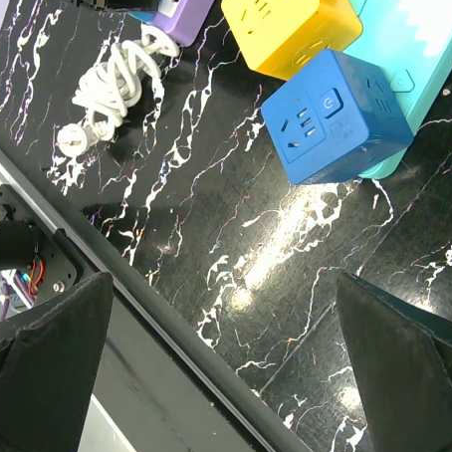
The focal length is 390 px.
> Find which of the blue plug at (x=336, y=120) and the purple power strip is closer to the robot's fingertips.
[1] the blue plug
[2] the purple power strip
1
